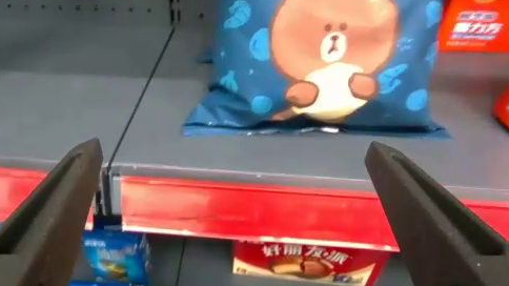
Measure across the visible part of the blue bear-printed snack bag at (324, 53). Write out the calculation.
Physical size ≈ 16.2 cm
Edge pixels: (212, 53), (435, 53)
Size in the image = 435 - 212 = 223 px
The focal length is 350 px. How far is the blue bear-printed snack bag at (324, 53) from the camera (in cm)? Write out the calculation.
Distance = focal length × physical size / size in the image = 350 × 16.2 / 223 = 25.4 cm
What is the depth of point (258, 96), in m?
0.259
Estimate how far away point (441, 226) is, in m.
0.085
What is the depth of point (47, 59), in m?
0.379
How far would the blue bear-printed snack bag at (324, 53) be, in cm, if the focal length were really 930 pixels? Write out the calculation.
Distance = focal length × physical size / size in the image = 930 × 16.2 / 223 = 67.6 cm
